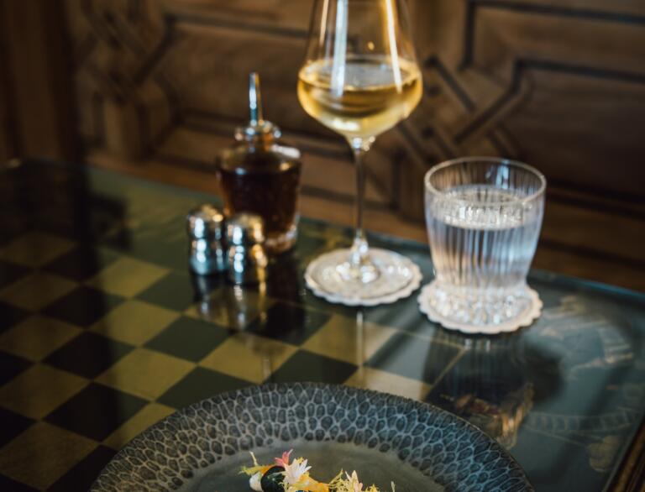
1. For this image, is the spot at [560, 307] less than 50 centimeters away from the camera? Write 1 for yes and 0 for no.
0
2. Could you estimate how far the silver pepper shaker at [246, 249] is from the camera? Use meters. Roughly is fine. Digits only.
1.14
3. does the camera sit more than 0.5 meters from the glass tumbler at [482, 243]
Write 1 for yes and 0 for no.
1
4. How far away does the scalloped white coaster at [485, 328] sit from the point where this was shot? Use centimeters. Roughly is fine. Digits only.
107
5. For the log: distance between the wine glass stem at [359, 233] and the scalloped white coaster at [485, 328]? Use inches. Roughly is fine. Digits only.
6
